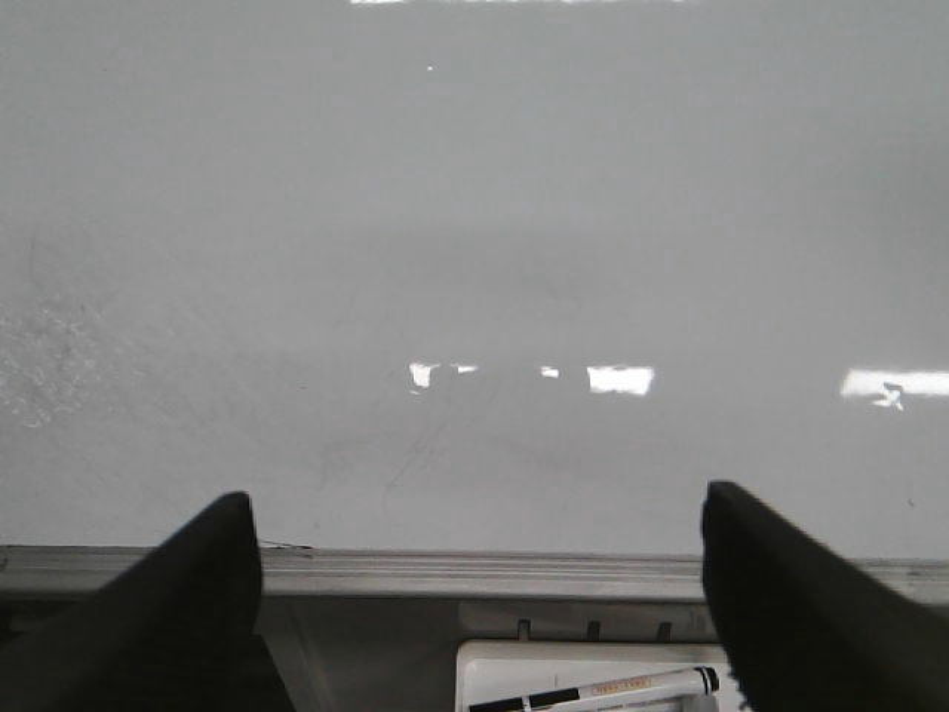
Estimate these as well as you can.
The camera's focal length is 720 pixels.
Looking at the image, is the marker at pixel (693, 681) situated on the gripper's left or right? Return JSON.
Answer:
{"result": "right"}
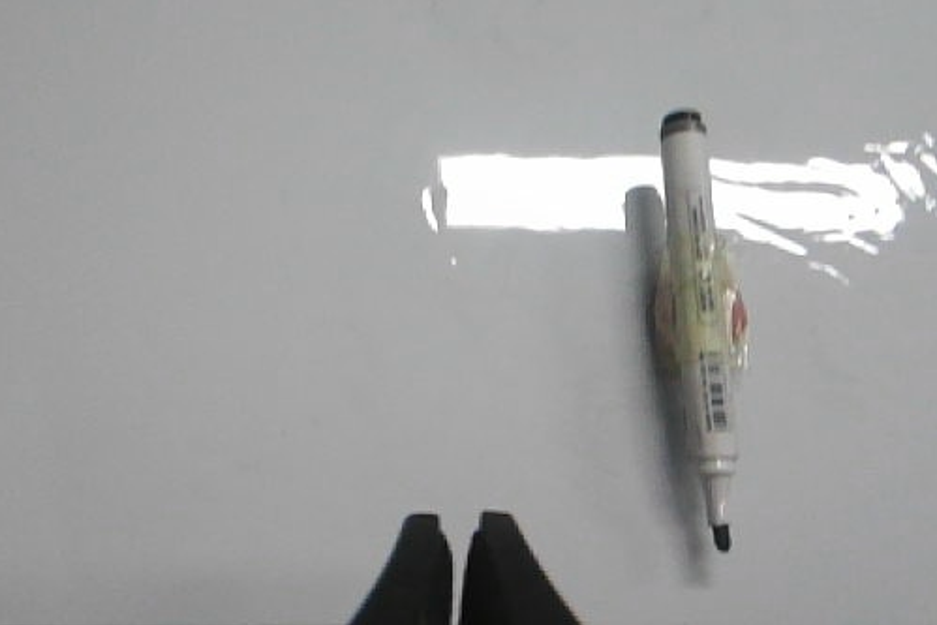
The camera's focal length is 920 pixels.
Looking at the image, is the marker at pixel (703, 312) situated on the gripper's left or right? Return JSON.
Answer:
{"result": "right"}
